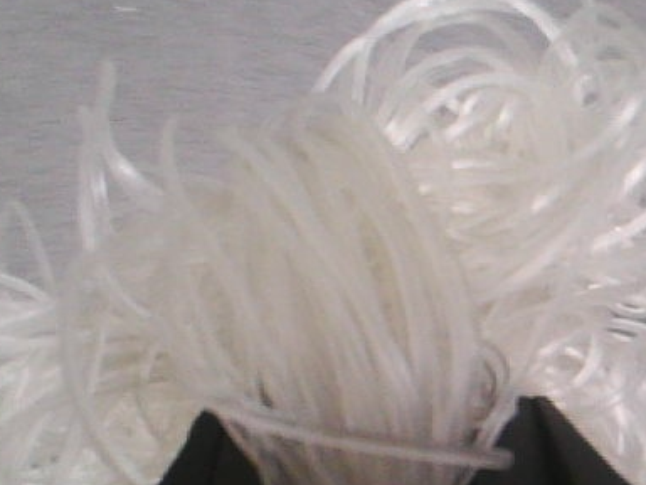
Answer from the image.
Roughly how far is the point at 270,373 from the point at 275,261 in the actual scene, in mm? roughly 16 mm
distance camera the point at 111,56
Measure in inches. About 16.2 in from the camera.
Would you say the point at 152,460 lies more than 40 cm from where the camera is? No
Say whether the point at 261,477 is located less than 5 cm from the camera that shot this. No
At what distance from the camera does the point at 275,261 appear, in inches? The point at 275,261 sits about 4.5 in away.
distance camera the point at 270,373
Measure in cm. 10.5 cm or so.
